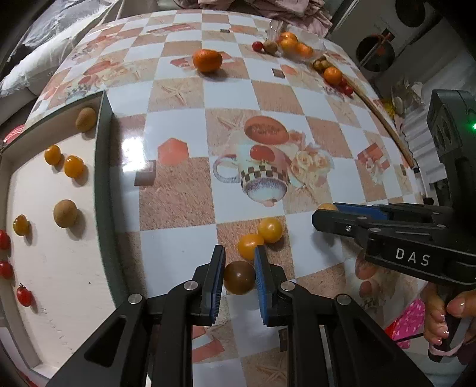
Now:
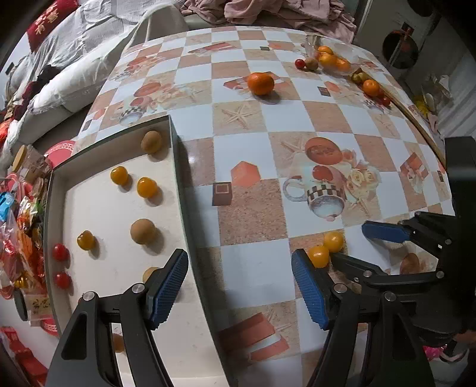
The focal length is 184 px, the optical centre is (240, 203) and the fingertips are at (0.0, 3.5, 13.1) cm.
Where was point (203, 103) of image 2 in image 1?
[145, 80]
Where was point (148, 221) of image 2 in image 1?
[69, 202]
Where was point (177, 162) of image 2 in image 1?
[106, 140]
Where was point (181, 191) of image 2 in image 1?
[103, 170]
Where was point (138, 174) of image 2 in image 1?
[68, 152]
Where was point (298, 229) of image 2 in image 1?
[228, 213]
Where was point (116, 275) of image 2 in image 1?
[45, 262]
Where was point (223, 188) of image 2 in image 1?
[148, 166]
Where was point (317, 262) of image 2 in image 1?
[248, 252]
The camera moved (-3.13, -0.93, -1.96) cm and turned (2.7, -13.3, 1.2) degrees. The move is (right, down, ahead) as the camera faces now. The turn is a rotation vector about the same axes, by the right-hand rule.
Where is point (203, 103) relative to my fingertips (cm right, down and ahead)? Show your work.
In image 1: (145, 80)
Lens distortion: too large to triangulate
Estimated depth ≈ 22.8 cm
Right of the camera ≈ -5.1 cm
Down from the camera ≈ -14.1 cm
From the fingertips = (right, down, depth) - fingertips = (-5.1, -14.1, 22.8) - (0.0, 3.5, 13.1) = (-5.1, -17.6, 9.7) cm
Between the fingers? no
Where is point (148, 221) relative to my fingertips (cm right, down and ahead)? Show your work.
In image 1: (69, 202)
Lens distortion: too large to triangulate
Estimated depth ≈ 15.6 cm
Right of the camera ≈ -8.6 cm
Down from the camera ≈ 1.6 cm
From the fingertips = (right, down, depth) - fingertips = (-8.6, 1.6, 15.6) - (0.0, 3.5, 13.1) = (-8.6, -1.9, 2.5) cm
Between the fingers? no
